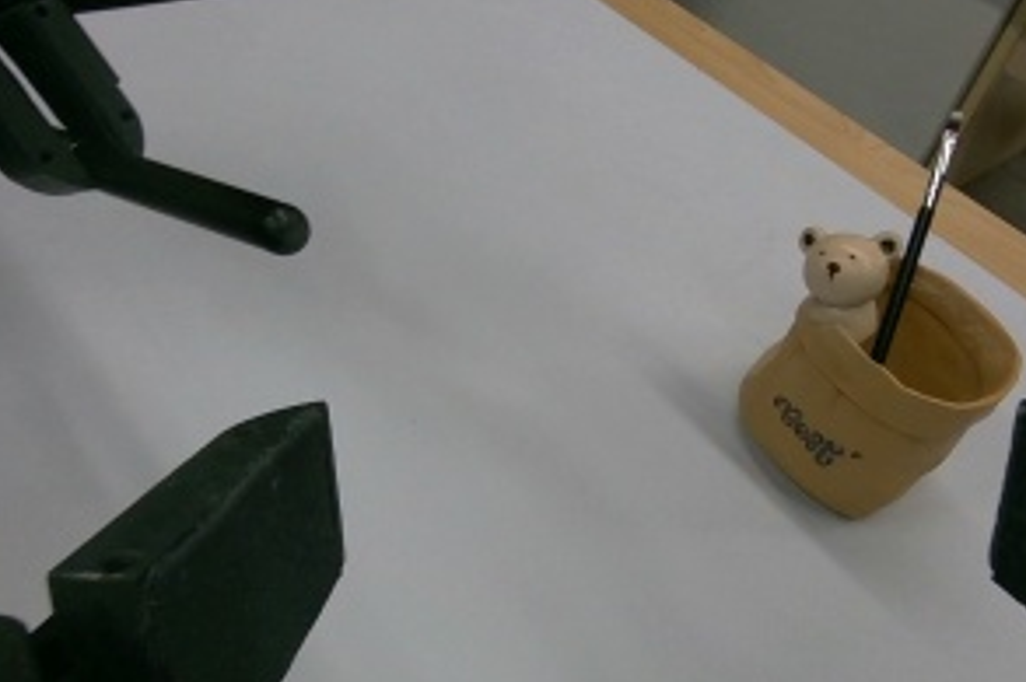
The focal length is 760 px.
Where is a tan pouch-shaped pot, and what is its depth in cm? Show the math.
Location: (852, 421)
Endpoints: (783, 471), (961, 293)
Apparent size = √((961 − 783)² + (471 − 293)²) = 252 px
Actual size ≈ 9.6 cm
Distance from the camera = focal length × actual size / apparent size = 760 × 9.6 / 252 = 29.0 cm
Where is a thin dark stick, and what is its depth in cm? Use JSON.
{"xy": [940, 166], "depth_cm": 28.5}
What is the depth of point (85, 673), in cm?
6.0
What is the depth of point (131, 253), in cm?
33.3
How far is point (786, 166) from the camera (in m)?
0.47
